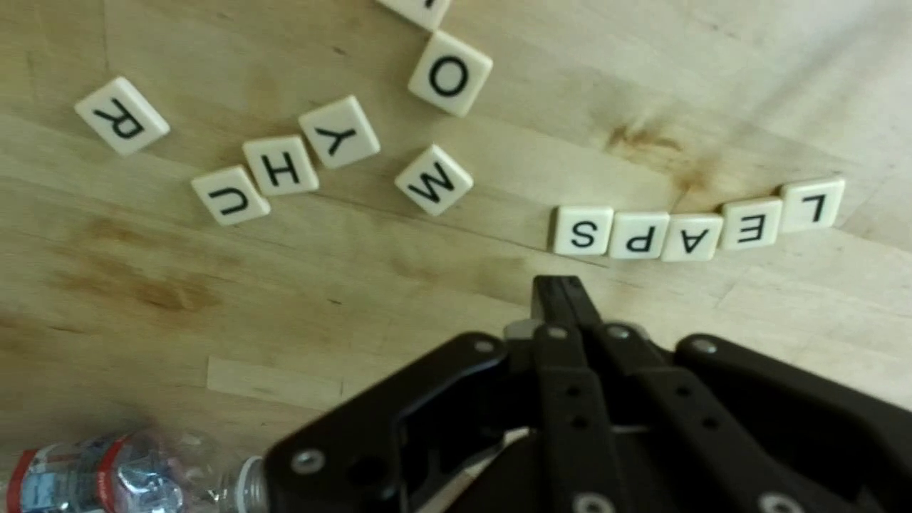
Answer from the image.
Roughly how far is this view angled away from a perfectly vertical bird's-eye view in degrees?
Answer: 38
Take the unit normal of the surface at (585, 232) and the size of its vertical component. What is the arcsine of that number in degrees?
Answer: 86
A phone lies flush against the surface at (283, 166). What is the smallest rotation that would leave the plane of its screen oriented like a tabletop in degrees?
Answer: 1
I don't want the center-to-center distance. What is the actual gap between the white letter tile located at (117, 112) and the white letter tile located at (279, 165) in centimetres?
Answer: 2
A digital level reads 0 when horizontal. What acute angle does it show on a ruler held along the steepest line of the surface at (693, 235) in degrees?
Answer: 1
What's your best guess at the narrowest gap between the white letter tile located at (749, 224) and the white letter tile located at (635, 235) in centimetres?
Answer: 2
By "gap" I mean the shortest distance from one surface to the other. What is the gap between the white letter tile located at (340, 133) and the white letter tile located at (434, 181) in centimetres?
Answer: 1
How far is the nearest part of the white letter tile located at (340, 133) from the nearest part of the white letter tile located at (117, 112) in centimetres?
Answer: 4
